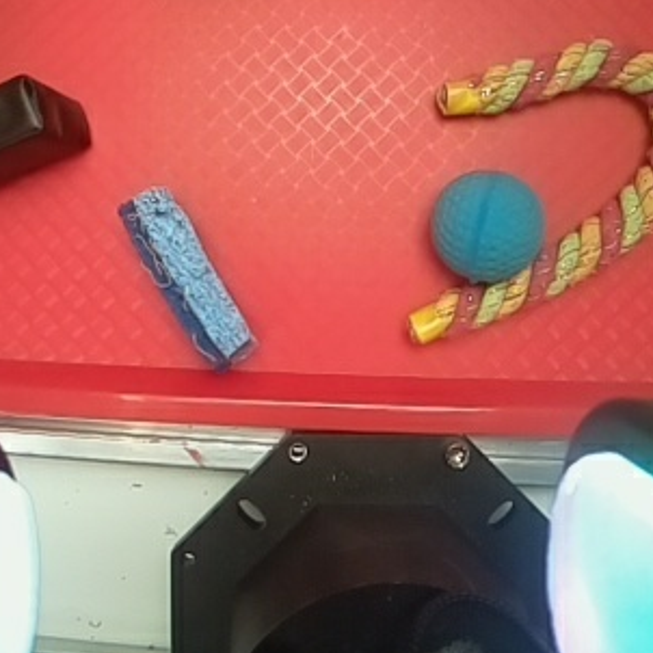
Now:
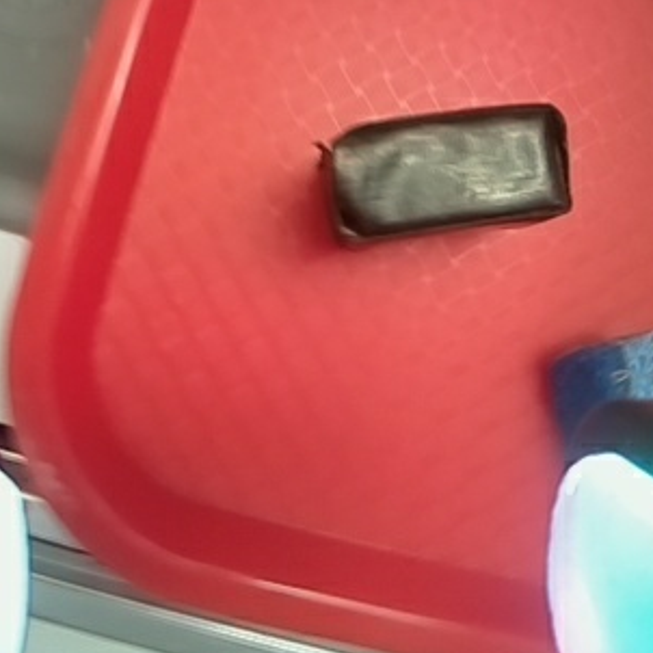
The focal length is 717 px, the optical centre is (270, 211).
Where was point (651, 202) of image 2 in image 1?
[187, 110]
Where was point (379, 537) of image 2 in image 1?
[60, 357]
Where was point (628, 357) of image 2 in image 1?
[136, 205]
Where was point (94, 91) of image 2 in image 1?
out of view
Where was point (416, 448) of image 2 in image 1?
[69, 298]
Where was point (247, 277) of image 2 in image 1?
out of view
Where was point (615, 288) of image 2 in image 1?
[173, 170]
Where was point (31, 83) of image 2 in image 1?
out of view
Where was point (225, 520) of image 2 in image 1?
out of view
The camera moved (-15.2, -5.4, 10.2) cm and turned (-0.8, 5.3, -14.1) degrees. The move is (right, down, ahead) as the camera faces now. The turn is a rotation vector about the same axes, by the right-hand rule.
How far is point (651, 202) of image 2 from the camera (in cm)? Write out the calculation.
Same point in image 1: (187, 110)
Lens distortion: too large to triangulate
Depth by eye ≈ 18.9 cm
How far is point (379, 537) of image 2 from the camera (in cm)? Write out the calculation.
Same point in image 1: (60, 357)
Lens distortion: small
Without the rotation = (60, 357) rotated by (0.8, -5.3, 14.1) degrees = (-42, 286)
Shift in x = -42 − 379 = -421 px
Pixels from centre = -42 − 270 = -312 px
Depth = (focal length × move right − pixels from centre × move ahead) / shift = (717 × (-15.2) − (-312) × 10.2) / (-421) = (-10898.4 − (-3182.4)) / (-421) = -7716 / (-421) = 18.3 cm
